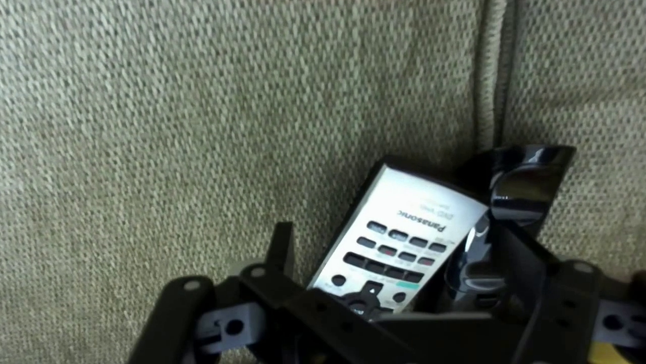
1. Tell me how far into the scene the remote near <409, 218> sits, measured from the camera.
Options: 225 millimeters | 105 millimeters | 329 millimeters | 154 millimeters
154 millimeters
2. Tell me how far into the scene the point at <354, 276> sits, measured from the camera.
Options: 498 millimeters | 97 millimeters | 167 millimeters | 289 millimeters
167 millimeters
3. How far into the scene is the point at <558, 90>, counting from the camera?
Options: 153 millimeters | 84 millimeters
153 millimeters
4. If I'm looking through this camera, how far away is the point at <112, 210>?
Options: 337 millimeters | 164 millimeters
164 millimeters
5. From this vantage point, how far off is the point at <84, 195>?
Options: 20 millimeters | 39 millimeters | 160 millimeters | 79 millimeters
160 millimeters
6. Give me the range from the camera to the point at <394, 186>.
Options: 147 millimeters | 226 millimeters
147 millimeters
7. Next, the distance between the remote near <409, 218> and the point at <354, 276>.
Options: 149 millimeters | 75 millimeters | 37 millimeters
37 millimeters
